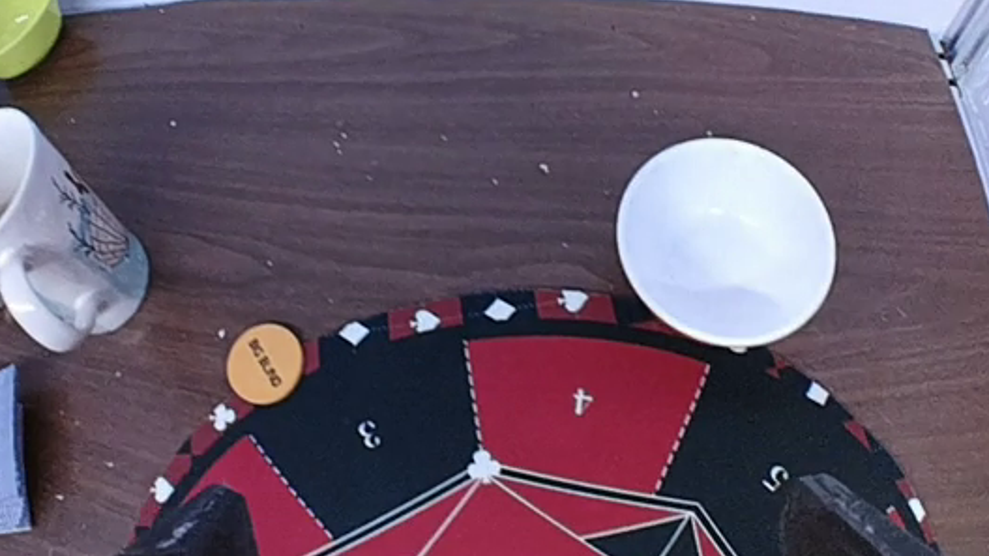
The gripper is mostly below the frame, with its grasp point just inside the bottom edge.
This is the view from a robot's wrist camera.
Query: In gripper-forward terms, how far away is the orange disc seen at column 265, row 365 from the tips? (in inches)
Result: About 8.0 inches
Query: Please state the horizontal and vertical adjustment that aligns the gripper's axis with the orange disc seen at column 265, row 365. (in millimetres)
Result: Left: 140 millimetres and down: 139 millimetres
